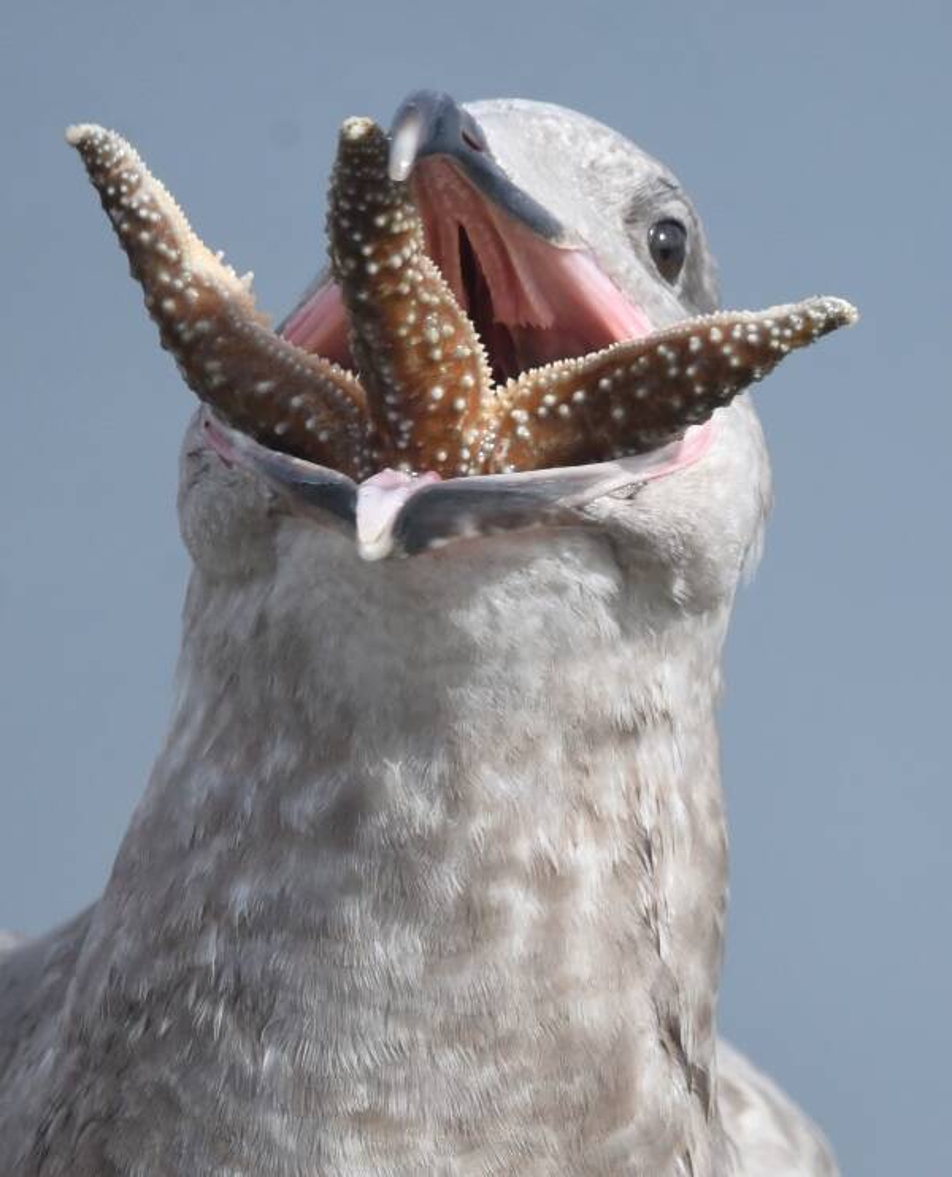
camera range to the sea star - 475 millimeters
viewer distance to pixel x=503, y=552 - 486 millimeters
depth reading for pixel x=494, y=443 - 485 millimeters
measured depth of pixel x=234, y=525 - 516 millimeters
